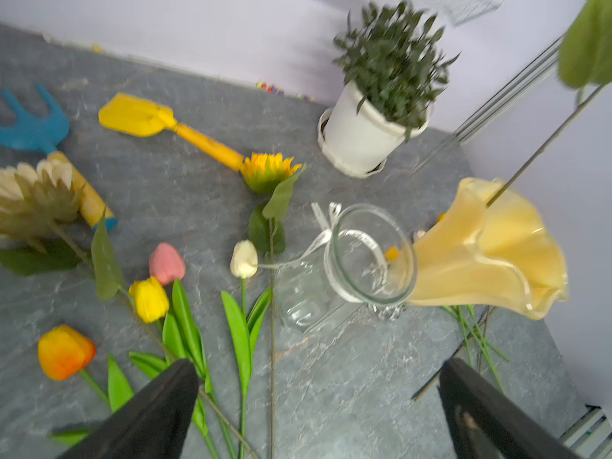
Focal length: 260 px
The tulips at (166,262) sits 30.0 cm from the camera.
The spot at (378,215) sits 25.8 cm from the camera.
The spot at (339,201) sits 48.5 cm from the camera.
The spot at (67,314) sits 27.7 cm from the camera.
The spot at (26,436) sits 23.5 cm from the camera.
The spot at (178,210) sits 36.2 cm from the camera.
